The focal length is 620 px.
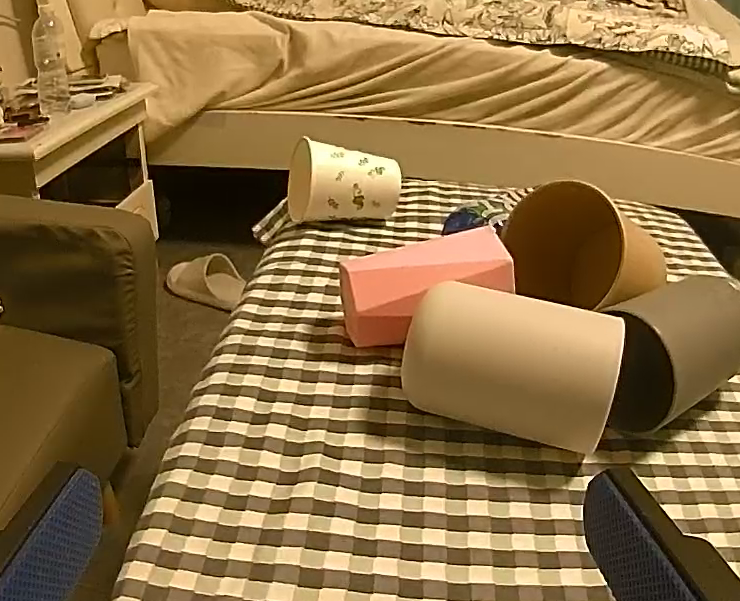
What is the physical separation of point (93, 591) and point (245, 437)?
59.0cm

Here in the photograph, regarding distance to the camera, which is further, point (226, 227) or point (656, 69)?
point (226, 227)

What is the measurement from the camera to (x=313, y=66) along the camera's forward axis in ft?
4.249

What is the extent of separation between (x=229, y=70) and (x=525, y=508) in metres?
1.279

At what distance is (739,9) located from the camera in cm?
238.6

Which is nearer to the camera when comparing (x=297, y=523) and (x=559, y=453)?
(x=297, y=523)

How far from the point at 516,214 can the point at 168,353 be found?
37.81 inches

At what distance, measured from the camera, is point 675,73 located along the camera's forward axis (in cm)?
120.9

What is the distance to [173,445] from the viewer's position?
0.972ft

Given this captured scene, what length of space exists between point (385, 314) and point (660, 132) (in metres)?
1.211

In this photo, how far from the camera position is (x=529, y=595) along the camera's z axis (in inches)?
9.03

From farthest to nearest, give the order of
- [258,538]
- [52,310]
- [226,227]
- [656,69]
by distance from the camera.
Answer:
[226,227] → [656,69] → [52,310] → [258,538]

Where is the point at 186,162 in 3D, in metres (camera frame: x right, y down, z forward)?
(-0.436, -0.330, 1.399)

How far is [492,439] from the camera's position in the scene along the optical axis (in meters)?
0.310

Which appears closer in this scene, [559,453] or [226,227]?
[559,453]

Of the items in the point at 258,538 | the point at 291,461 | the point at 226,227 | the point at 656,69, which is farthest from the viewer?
the point at 226,227

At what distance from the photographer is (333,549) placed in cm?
24.5

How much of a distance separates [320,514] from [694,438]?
213 millimetres

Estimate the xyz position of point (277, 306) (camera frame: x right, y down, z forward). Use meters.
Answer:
(-0.061, 0.004, 0.407)

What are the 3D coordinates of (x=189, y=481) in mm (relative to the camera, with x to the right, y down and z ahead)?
(-84, 85, 272)

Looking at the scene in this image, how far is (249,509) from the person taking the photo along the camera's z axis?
0.263m

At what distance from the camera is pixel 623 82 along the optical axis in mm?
1234

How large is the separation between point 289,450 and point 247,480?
28 mm
